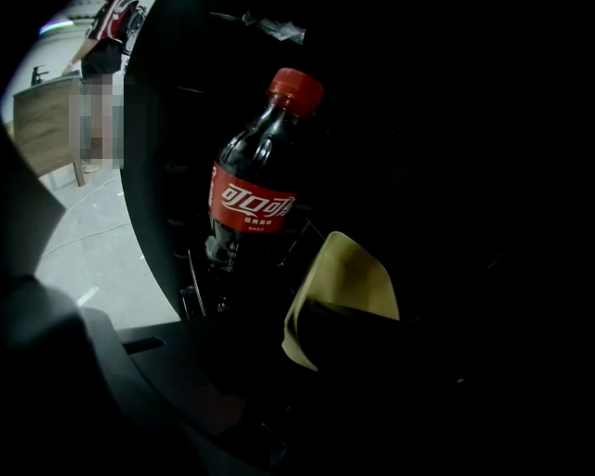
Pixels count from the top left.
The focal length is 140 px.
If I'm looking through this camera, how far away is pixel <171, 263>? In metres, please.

Somewhere near 0.188 metres.

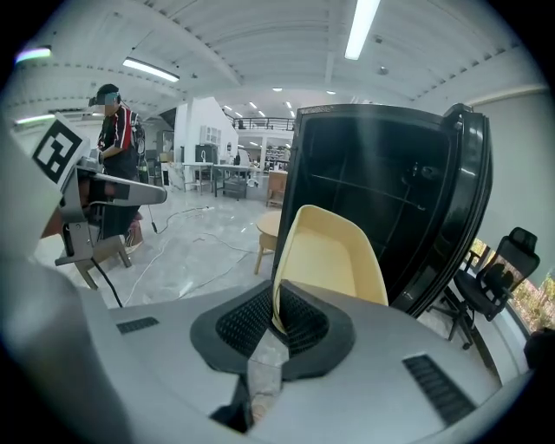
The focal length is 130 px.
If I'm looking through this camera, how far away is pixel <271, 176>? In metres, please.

Somewhere near 2.447 metres.

